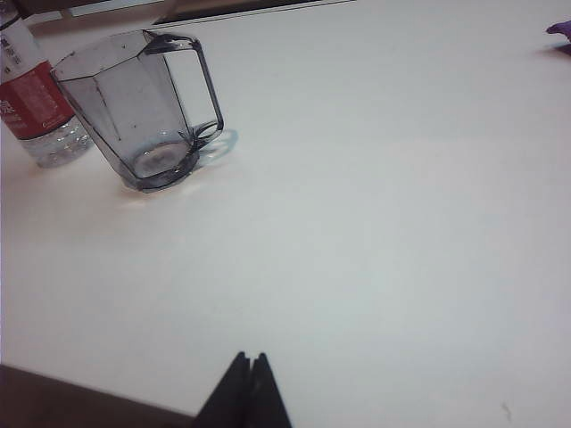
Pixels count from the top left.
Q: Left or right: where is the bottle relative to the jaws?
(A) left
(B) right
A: A
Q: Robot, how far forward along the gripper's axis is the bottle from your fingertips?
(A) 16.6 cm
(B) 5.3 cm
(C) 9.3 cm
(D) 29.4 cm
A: D
